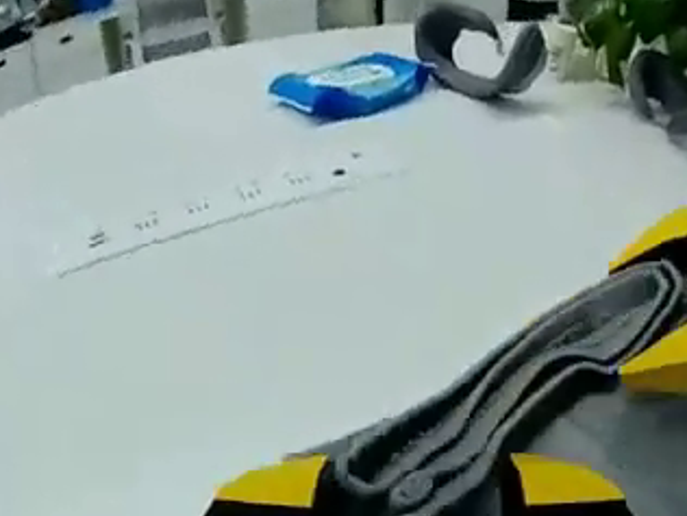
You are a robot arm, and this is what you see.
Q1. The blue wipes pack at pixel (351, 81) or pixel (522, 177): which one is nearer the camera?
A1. pixel (522, 177)

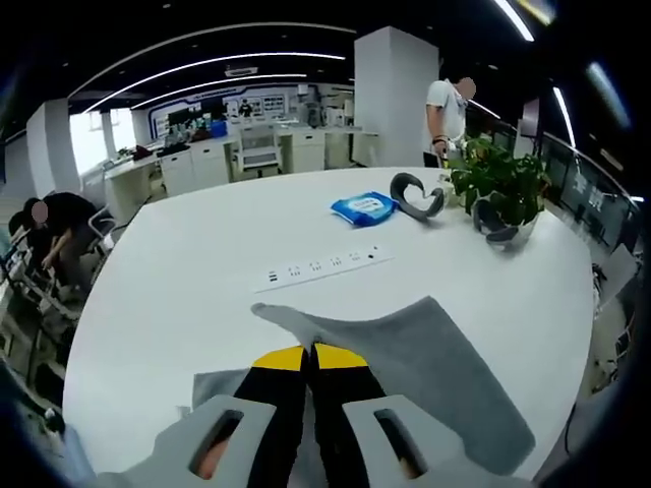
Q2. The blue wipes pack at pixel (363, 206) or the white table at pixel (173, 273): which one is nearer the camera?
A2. the white table

